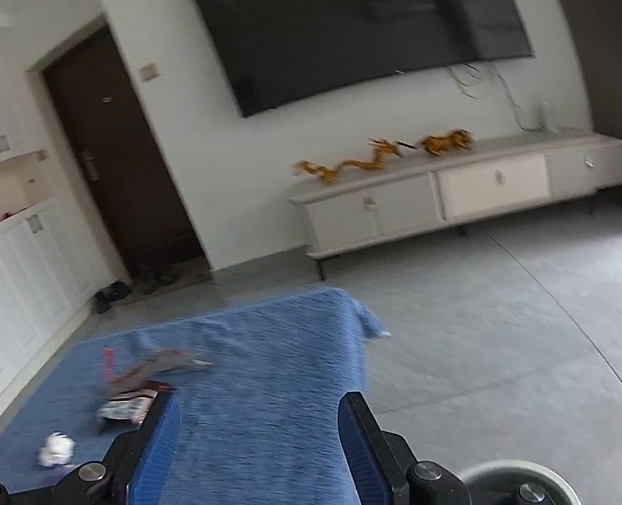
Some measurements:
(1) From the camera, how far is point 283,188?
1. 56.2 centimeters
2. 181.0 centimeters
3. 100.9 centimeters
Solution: 2. 181.0 centimeters
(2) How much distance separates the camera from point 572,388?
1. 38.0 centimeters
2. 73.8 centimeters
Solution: 2. 73.8 centimeters
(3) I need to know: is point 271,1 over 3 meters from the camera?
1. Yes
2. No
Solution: 2. No
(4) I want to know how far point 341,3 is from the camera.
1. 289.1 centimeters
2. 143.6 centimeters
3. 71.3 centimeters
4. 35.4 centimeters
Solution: 2. 143.6 centimeters
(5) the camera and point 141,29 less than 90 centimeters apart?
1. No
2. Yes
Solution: 1. No
